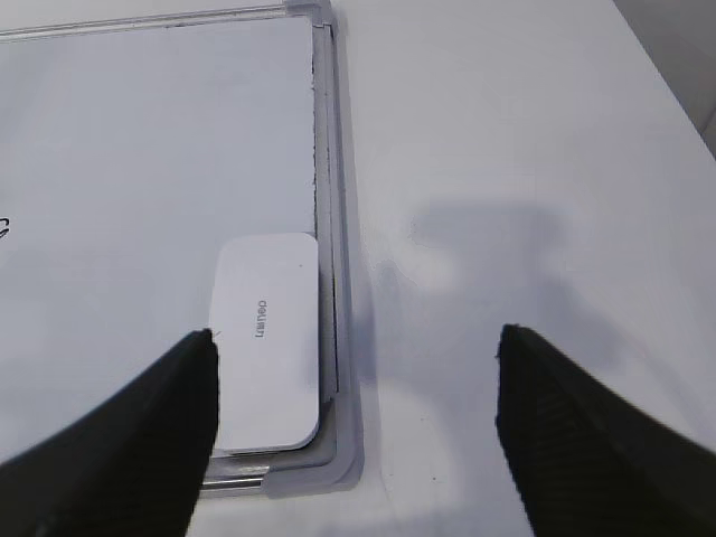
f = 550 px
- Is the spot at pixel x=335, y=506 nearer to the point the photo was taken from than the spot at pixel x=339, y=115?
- Yes.
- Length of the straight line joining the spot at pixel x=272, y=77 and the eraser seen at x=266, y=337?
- 27.8 cm.
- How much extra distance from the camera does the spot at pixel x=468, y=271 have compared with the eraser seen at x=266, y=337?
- 6.8 cm.
